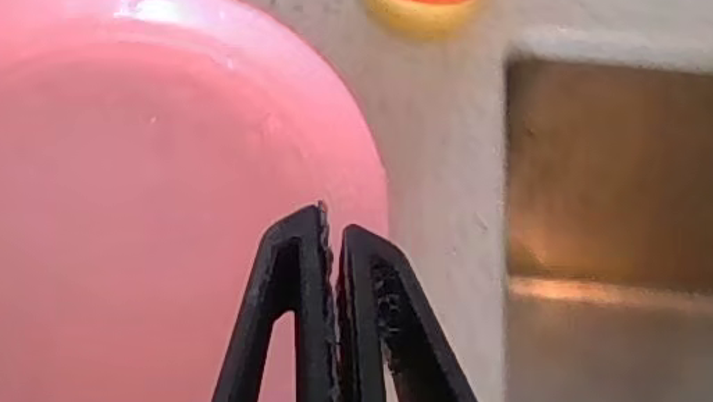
The depth of pixel (609, 326) is 54.5 centimeters.
Weighing pixel (135, 349) against pixel (666, 237) for camera distance, the nearer is pixel (135, 349).
Measured from the camera, pixel (559, 188) is 46.6 centimeters away.
Measured from the camera, pixel (174, 166) is 33.3 centimeters away.
